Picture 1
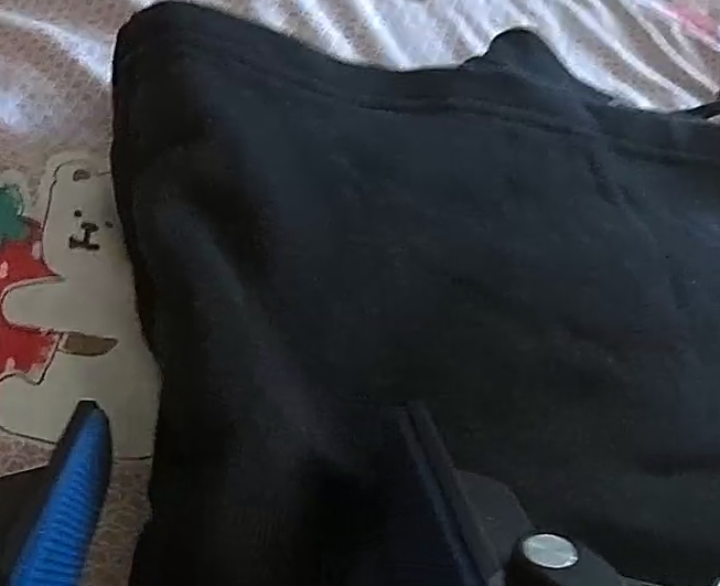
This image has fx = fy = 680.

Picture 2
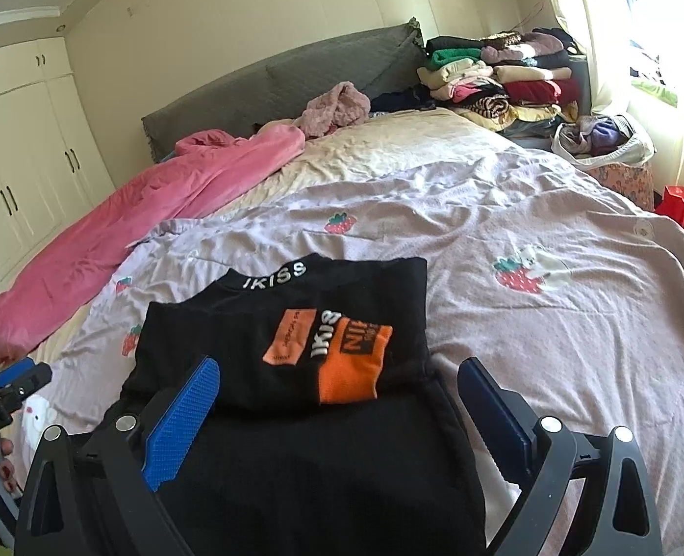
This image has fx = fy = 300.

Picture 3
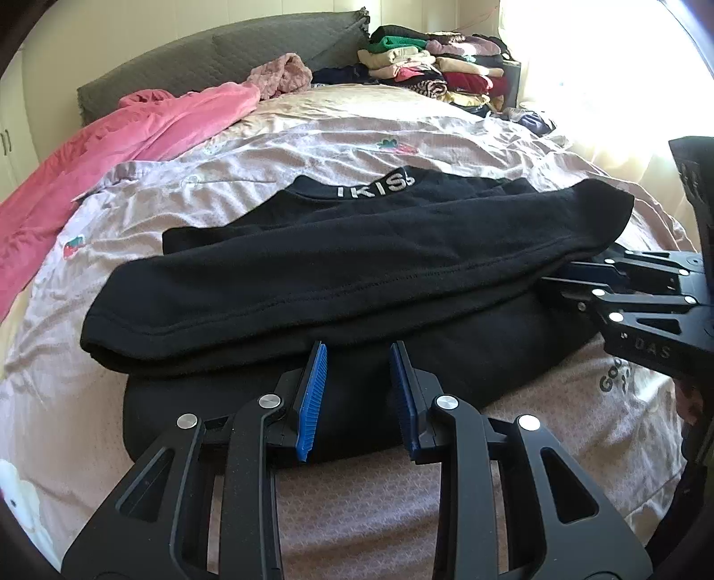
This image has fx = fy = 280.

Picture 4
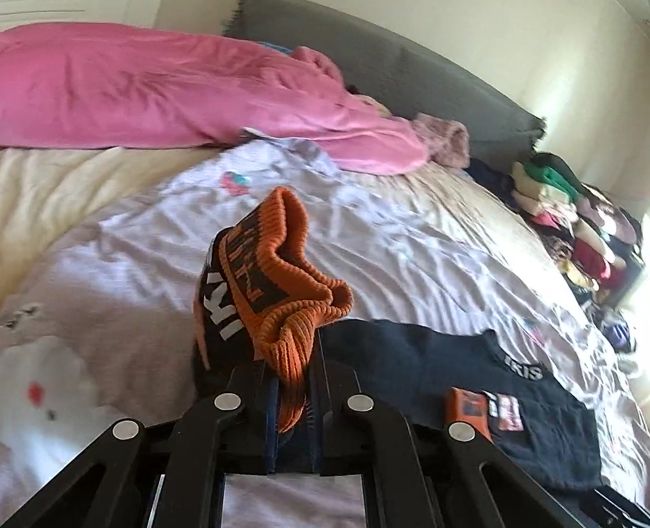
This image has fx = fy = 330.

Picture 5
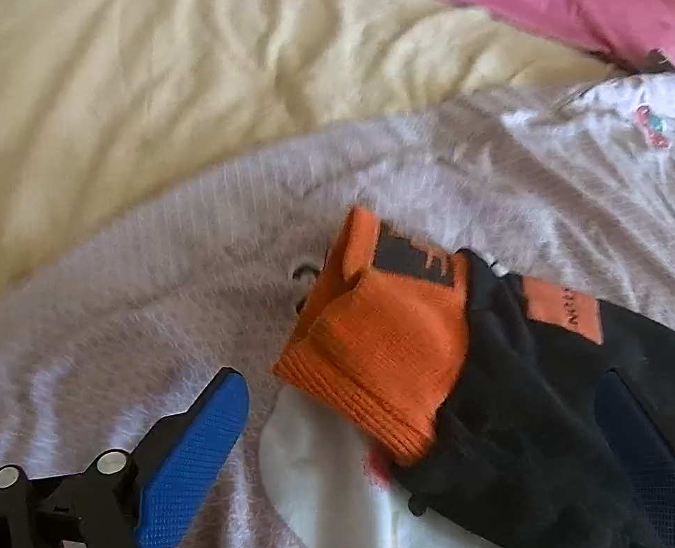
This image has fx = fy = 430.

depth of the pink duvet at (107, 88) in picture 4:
47 centimetres
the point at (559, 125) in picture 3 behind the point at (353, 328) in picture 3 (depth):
96 centimetres
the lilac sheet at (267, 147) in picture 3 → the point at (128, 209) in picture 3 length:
23 centimetres
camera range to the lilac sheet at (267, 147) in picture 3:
35 centimetres
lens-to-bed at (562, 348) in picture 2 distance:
20 centimetres
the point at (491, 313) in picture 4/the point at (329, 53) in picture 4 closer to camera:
the point at (491, 313) in picture 4
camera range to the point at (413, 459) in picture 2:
18 centimetres
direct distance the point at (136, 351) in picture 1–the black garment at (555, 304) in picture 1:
10 centimetres
